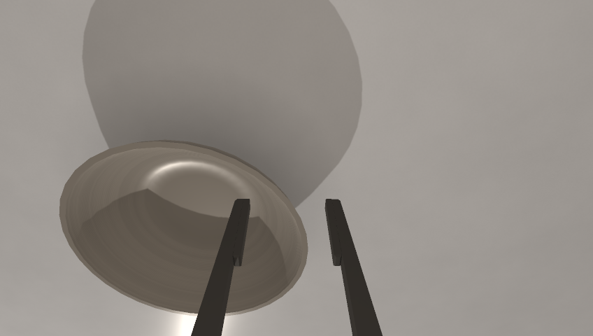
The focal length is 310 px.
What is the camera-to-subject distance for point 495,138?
17.0 cm

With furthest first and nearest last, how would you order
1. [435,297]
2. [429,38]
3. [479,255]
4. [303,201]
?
[435,297] → [479,255] → [303,201] → [429,38]

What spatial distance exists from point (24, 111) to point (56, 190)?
54mm

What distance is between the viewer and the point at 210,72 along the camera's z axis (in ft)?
0.505

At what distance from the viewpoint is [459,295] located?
0.245m

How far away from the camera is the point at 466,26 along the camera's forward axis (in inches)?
5.49

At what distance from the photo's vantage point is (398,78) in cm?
15.3

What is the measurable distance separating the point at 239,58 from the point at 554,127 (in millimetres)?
166

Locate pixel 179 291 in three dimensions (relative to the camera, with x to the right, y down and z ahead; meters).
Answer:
(-0.079, 0.083, 0.212)

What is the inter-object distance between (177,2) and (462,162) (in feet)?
0.547

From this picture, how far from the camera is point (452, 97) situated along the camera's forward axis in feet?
0.517

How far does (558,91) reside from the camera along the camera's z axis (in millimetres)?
154

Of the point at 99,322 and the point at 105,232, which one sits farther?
the point at 99,322

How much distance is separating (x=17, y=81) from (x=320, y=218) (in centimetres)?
18.0

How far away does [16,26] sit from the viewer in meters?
0.145

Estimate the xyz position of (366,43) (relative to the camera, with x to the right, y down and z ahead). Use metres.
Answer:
(0.032, -0.057, 0.145)

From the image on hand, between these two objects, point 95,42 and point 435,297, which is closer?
point 95,42
